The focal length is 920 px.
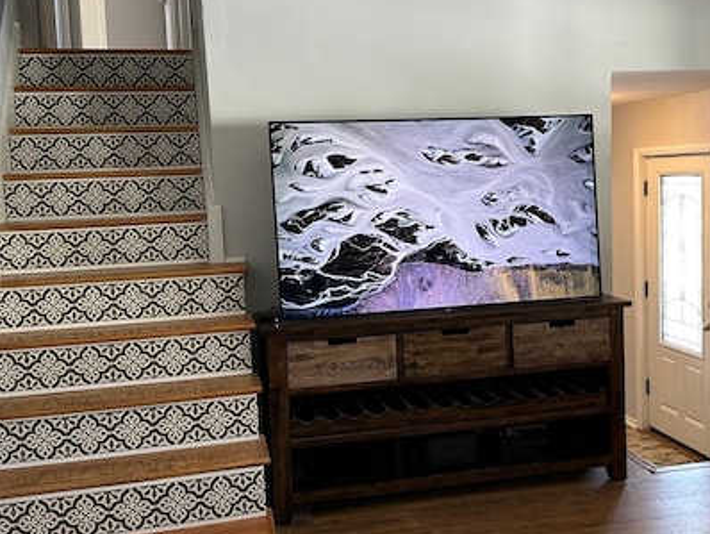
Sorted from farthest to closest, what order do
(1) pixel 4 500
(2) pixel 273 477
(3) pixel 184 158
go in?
(3) pixel 184 158 > (2) pixel 273 477 > (1) pixel 4 500

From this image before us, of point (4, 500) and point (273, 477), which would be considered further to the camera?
point (273, 477)

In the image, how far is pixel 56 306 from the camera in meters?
3.60

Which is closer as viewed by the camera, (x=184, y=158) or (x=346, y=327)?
(x=346, y=327)

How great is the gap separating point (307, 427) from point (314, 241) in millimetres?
733

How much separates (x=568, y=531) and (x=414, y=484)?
2.16 feet

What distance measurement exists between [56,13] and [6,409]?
121 inches

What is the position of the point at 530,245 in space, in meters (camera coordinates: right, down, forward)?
(0.75, -0.09, 3.88)

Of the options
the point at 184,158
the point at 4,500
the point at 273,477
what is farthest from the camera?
the point at 184,158

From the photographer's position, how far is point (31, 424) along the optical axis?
3.17 metres

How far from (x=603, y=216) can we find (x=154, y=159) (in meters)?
2.14

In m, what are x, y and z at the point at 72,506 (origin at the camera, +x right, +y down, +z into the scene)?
(-0.90, 0.76, 3.02)

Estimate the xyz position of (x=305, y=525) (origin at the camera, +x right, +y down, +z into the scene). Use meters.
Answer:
(-0.19, 1.01, 3.61)

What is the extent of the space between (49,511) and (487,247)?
6.39 ft

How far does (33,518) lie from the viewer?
3.01m

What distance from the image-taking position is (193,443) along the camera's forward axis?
3297mm

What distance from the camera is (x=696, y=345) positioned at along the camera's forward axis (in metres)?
5.75

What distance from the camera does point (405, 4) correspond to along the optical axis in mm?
4052

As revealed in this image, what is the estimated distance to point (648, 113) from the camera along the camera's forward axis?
6.05m

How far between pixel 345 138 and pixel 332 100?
366mm

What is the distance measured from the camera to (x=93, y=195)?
4.10 m

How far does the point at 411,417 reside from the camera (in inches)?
147
